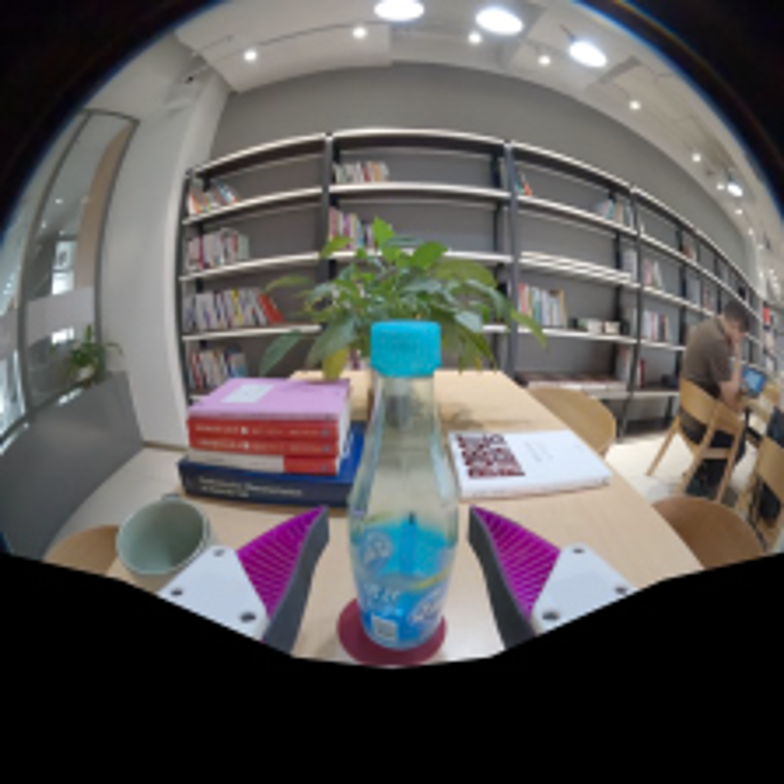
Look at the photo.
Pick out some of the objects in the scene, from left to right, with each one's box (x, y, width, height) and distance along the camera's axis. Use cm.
- dark blue book: [178, 424, 186, 84], 33.0 cm
- pink book: [189, 378, 161, 42], 37.3 cm
- red book: [189, 434, 151, 24], 33.0 cm
- red book: [189, 416, 157, 28], 32.7 cm
- red book: [189, 448, 151, 28], 33.3 cm
- red book: [259, 294, 25, 32], 178.5 cm
- clear plastic bottle: [350, 322, 108, 329], 12.8 cm
- white book: [448, 430, 164, 70], 40.9 cm
- wooden chair: [525, 388, 91, 67], 81.8 cm

